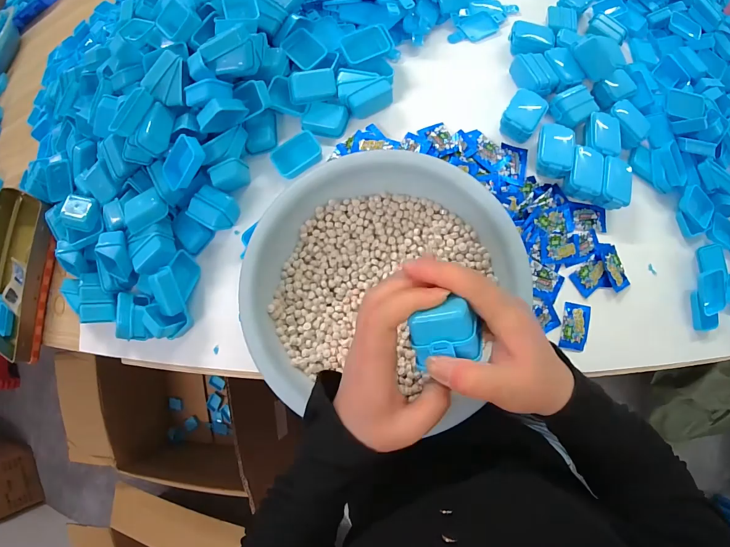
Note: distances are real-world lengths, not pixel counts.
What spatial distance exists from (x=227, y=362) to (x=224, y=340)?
27 millimetres

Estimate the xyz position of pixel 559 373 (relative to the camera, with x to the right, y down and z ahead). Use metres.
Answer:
(0.129, 0.067, 0.225)

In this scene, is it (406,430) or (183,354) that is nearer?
(406,430)

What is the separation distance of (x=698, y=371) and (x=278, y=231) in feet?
3.595

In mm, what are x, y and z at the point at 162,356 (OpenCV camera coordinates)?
(-266, 103, 435)

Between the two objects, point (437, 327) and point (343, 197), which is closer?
point (437, 327)

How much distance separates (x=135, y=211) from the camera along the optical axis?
400 mm

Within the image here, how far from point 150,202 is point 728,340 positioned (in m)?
0.787

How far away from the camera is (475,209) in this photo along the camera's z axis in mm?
344

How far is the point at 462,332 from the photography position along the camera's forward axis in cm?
21.8

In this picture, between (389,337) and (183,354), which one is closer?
(389,337)

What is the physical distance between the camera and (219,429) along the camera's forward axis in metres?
1.077

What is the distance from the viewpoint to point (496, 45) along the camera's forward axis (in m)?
0.447

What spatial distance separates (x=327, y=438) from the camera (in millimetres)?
286

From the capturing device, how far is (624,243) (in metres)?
0.391

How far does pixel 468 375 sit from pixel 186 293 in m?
0.361

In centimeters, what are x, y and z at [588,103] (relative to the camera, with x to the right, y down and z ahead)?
(27.1, -21.9, 38.3)

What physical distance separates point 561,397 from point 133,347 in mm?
503

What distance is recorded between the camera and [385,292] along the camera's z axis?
0.235 metres

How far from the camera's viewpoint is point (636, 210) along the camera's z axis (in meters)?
0.392

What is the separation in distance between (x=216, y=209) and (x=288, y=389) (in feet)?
0.733
